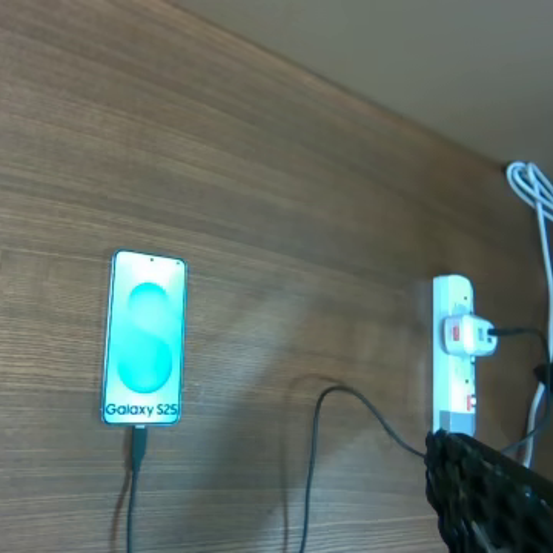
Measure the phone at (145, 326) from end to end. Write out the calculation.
Real size ≈ 14.4 cm
Opposite edges: (140, 424), (149, 255)
Apparent size = √((149 − 140)² + (424 − 255)²) = 169 px
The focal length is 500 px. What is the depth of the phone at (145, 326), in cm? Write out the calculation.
Distance = focal length × real size / apparent size = 500 × 14.4 / 169 = 42.6 cm
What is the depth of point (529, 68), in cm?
56.9
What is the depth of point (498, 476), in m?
0.076
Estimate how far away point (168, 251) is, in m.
0.463
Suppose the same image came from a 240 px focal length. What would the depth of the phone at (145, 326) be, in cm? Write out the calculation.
Distance = focal length × real size / apparent size = 240 × 14.4 / 169 = 20.4 cm
